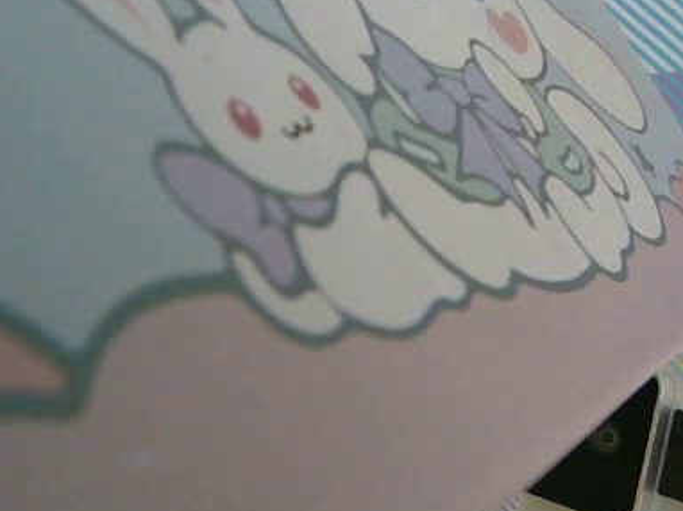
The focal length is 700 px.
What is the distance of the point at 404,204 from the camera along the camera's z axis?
71mm

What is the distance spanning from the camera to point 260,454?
0.166 ft

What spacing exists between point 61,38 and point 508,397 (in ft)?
0.167

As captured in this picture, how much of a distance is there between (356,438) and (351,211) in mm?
21

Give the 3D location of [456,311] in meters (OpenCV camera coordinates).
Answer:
(0.011, 0.006, 0.069)

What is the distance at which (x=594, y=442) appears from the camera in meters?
0.179

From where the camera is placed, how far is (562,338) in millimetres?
79

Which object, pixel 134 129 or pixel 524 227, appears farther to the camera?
pixel 524 227

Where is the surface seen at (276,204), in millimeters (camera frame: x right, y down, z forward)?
(-6, -4, 61)

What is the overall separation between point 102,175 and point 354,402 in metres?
0.026

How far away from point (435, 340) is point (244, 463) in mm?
24

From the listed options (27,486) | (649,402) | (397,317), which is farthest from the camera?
(649,402)

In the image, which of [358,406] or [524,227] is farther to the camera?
[524,227]

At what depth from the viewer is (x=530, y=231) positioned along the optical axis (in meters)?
0.084

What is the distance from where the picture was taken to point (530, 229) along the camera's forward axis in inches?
3.30

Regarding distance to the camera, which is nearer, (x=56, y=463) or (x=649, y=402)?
(x=56, y=463)

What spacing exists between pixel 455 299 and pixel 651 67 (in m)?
0.571

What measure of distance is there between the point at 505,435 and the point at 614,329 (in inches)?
1.15

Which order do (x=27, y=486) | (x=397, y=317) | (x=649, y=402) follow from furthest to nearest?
(x=649, y=402)
(x=397, y=317)
(x=27, y=486)

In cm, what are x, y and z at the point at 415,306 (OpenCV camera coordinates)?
(0.7, 0.5, 6.6)

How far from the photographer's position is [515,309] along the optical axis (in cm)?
7.5

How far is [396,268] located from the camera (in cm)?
6.6

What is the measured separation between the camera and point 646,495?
6.70 inches
